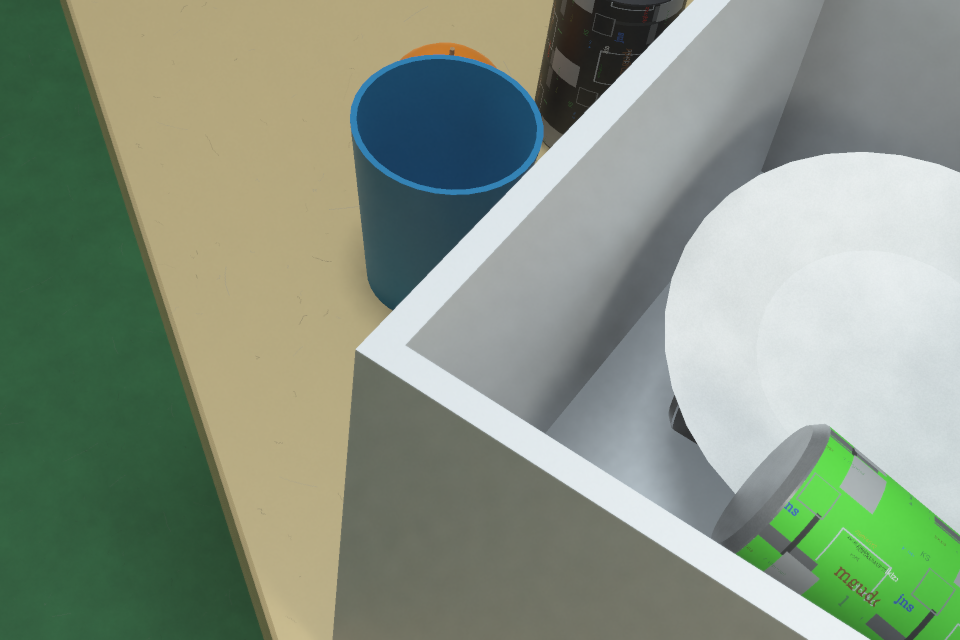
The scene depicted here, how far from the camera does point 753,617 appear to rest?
447 mm

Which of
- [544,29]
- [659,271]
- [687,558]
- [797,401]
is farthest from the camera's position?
[544,29]

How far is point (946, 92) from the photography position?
29.50 inches

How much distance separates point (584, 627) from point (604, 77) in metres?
0.359

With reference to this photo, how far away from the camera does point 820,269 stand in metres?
0.692

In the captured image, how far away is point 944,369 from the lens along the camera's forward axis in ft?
2.213

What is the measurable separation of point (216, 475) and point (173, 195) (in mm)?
164

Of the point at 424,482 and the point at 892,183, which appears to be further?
the point at 892,183

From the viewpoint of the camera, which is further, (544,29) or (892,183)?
(544,29)

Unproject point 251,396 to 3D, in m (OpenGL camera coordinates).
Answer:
(-0.108, -0.036, -0.730)

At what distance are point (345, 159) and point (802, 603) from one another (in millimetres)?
449

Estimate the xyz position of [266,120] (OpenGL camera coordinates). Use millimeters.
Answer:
(-115, 108, -839)

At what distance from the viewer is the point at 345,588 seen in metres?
0.603

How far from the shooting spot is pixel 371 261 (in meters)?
0.753

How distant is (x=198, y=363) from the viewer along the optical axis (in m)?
0.738

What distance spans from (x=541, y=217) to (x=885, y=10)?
0.942ft

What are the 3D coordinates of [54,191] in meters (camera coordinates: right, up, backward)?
(-0.552, 0.167, -2.016)

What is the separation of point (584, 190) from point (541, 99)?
0.899 ft

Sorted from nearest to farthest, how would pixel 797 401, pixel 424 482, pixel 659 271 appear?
1. pixel 424 482
2. pixel 797 401
3. pixel 659 271

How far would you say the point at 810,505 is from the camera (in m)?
0.550

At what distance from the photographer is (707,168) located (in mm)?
730

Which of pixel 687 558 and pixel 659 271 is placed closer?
pixel 687 558
